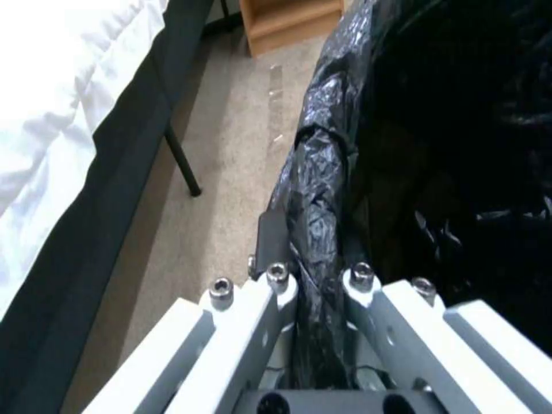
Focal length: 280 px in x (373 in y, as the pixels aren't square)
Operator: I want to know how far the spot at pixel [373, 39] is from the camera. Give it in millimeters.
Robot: About 120 millimeters from the camera.
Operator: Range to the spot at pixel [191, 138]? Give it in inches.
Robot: That's 36.9 inches.
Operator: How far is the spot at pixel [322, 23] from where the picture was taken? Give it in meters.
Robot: Looks like 1.135 meters.
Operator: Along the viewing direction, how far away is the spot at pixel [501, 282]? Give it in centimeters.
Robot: Its depth is about 19.6 centimeters.
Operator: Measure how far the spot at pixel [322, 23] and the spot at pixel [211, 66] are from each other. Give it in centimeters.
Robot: Looks like 49.7 centimeters.
